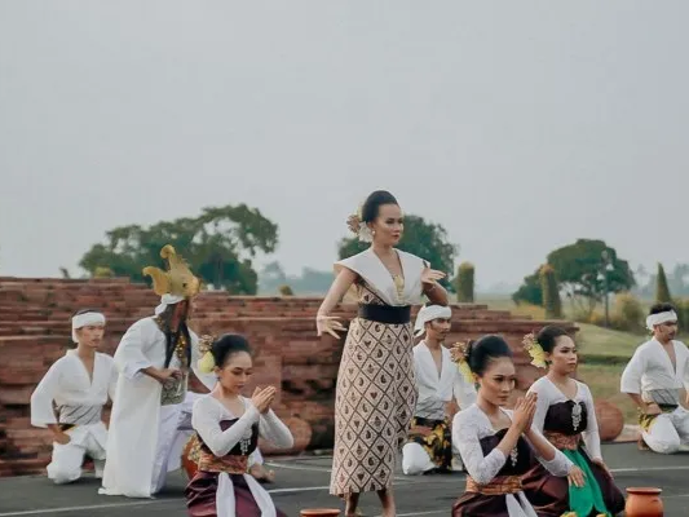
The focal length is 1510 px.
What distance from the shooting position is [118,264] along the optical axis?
36.5 m

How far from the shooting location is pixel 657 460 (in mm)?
12437

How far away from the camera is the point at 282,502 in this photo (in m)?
9.54

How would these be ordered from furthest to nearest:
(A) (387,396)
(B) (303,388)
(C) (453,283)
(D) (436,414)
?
(C) (453,283), (B) (303,388), (D) (436,414), (A) (387,396)

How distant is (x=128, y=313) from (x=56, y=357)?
432 cm

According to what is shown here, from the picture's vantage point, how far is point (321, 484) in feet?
35.1

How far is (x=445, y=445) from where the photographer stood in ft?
38.1

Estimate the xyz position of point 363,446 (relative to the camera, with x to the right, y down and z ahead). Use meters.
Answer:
(0.10, 0.98, 7.88)

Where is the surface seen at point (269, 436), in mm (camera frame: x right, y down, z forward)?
(-353, 838, 7136)

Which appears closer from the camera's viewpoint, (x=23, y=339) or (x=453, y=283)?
(x=23, y=339)

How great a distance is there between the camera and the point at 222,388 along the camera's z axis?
7.06m

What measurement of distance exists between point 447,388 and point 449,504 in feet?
8.82

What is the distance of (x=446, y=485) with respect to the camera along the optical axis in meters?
10.7

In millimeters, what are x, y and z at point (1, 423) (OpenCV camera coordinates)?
(-2857, 1374, 12617)

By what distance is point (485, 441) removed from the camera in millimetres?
6572

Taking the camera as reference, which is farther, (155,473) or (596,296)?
(596,296)

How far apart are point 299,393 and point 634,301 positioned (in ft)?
70.0

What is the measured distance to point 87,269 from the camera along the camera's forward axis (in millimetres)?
36107

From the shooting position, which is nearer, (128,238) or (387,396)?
(387,396)

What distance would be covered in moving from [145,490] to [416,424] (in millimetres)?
2758

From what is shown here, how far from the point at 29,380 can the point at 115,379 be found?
1961 millimetres

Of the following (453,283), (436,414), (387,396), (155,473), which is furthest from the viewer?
(453,283)

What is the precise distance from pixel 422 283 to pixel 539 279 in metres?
27.4
